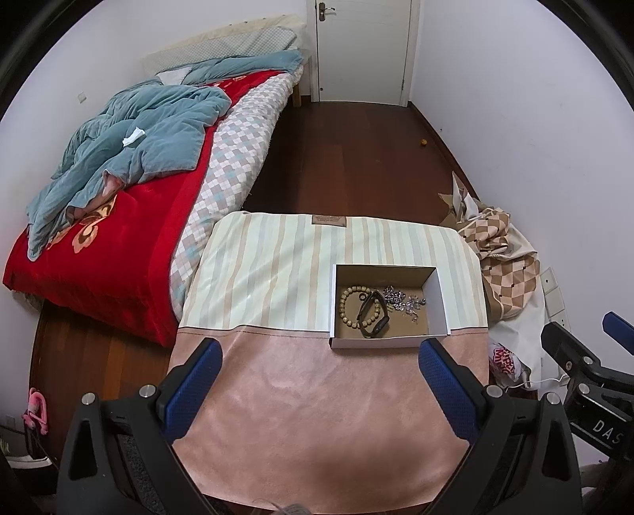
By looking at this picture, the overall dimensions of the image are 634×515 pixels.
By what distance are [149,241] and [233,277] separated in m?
0.22

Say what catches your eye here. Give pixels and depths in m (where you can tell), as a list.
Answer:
- bed (121, 193): 0.545 m
- dark band (373, 315)
- shallow cardboard box (438, 303): 0.360 m
- shut door (363, 52)
- wooden bead bracelet (346, 304)
- silvery chain (404, 303)

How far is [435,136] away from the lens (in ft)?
4.98

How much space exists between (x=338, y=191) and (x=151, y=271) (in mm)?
1018

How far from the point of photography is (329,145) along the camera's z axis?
1482 millimetres

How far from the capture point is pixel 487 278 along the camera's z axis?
70.8 centimetres

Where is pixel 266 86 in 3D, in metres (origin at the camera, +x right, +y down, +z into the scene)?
(-0.286, -0.986, 1.022)

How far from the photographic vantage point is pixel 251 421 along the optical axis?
32.0cm

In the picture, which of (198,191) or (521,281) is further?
(521,281)

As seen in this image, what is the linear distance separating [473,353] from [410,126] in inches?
76.48

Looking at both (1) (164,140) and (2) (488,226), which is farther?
(2) (488,226)

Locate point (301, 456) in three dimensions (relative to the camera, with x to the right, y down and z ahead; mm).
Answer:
(-27, 288, 292)

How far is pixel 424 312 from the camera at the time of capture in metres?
0.41

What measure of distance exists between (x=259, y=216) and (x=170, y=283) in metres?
0.25

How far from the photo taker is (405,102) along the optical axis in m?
1.88

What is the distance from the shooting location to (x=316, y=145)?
4.869 ft

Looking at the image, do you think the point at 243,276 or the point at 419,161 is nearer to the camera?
the point at 243,276

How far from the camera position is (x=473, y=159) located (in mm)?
1099
